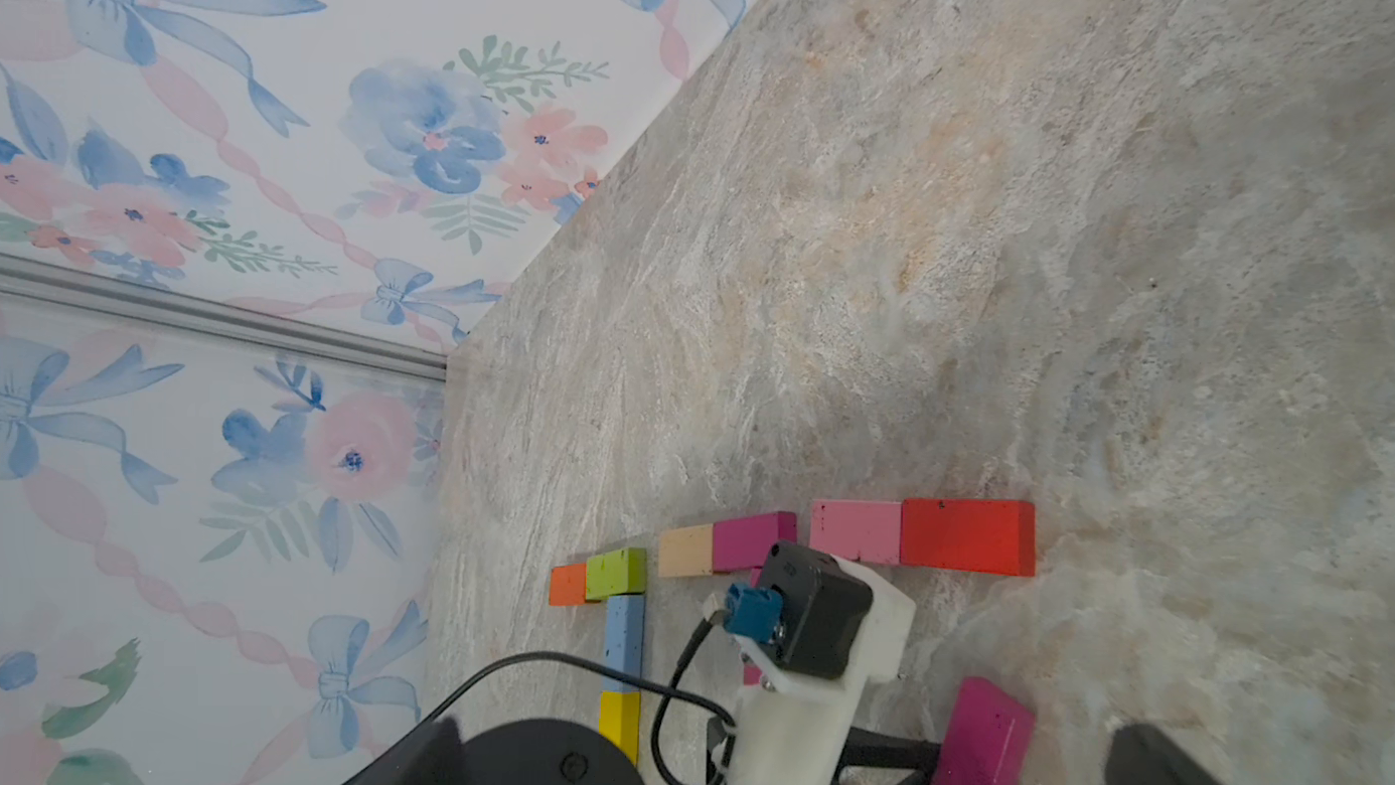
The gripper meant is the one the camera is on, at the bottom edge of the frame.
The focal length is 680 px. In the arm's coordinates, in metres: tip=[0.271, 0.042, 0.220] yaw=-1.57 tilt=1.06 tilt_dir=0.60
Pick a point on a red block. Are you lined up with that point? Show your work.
Red block: pixel (957, 533)
Spot straight below the gripper: (1234, 689)
Error right in the picture ≈ -0.097 m
Error up in the picture ≈ 0.057 m
Picture right, in the arm's axes = (cos(yaw), sin(yaw)) = (cos(-1.57), sin(-1.57)) = (0.001, -1.000)
Picture up, in the arm's axes = (-sin(yaw), cos(yaw)) = (1.000, 0.001)
Move = error right × picture right + error up × picture up = -0.097 × (0.001, -1.000) + 0.057 × (1.000, 0.001) = (0.057, 0.097) m
Goal = tip + move = (0.271, 0.042) + (0.057, 0.097) = (0.328, 0.139) m
Length of the move = √(0.057² + 0.097²) = 0.113 m
Lined up (within 0.02 m)? 0.113 ≥ 0.02, so no
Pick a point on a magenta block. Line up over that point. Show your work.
Magenta block: pixel (743, 537)
Spot straight below the gripper: (1234, 689)
Error right in the picture ≈ -0.248 m
Error up in the picture ≈ 0.068 m
Picture right, in the arm's axes = (cos(yaw), sin(yaw)) = (cos(-1.57), sin(-1.57)) = (0.001, -1.000)
Picture up, in the arm's axes = (-sin(yaw), cos(yaw)) = (1.000, 0.001)
Move = error right × picture right + error up × picture up = -0.248 × (0.001, -1.000) + 0.068 × (1.000, 0.001) = (0.068, 0.248) m
Goal = tip + move = (0.271, 0.042) + (0.068, 0.248) = (0.339, 0.290) m
Length of the move = √(0.068² + 0.248²) = 0.257 m
Lined up to begin with (within 0.02 m)? 0.257 ≥ 0.02, so no
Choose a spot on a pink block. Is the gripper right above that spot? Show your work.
Pink block: pixel (991, 726)
Spot straight below the gripper: (1234, 689)
Error right in the picture ≈ -0.087 m
Error up in the picture ≈ -0.017 m
Picture right, in the arm's axes = (cos(yaw), sin(yaw)) = (cos(-1.57), sin(-1.57)) = (0.001, -1.000)
Picture up, in the arm's axes = (-sin(yaw), cos(yaw)) = (1.000, 0.001)
Move = error right × picture right + error up × picture up = -0.087 × (0.001, -1.000) + (-0.017) × (1.000, 0.001) = (-0.017, 0.087) m
Goal = tip + move = (0.271, 0.042) + (-0.017, 0.087) = (0.254, 0.129) m
Length of the move = √((-0.017)² + 0.087²) = 0.089 m
Lined up (within 0.02 m)? 0.089 ≥ 0.02, so no
